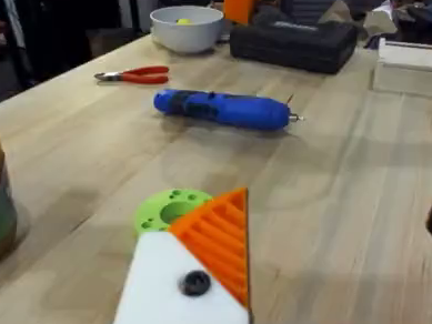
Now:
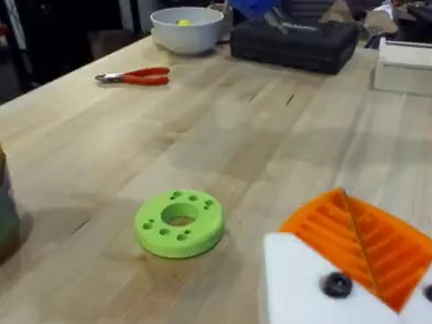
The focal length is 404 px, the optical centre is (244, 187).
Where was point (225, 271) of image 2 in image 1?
hidden
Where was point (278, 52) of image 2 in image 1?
[277, 52]
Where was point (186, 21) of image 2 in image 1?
[185, 20]
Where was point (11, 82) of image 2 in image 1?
[10, 80]
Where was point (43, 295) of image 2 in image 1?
[41, 294]
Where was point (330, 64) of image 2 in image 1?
[329, 64]
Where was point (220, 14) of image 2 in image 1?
[220, 14]
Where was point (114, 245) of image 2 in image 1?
[113, 244]
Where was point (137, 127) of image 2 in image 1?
[136, 125]
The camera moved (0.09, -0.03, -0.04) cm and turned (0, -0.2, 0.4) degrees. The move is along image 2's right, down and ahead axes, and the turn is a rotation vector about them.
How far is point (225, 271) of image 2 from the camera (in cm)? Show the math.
Match in image 1: hidden, so can't triangulate
Depth ≈ 37.5 cm
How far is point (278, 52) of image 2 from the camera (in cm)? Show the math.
Match in image 1: (277, 52)
Lens distortion: small
Corrected for the turn = (277, 52) rotated by (0, 0.2, -0.4) degrees = (277, 52)
Disparity in x = 277 - 278 = -1 px, too small to triangulate
Depth ≈ 79.5 cm
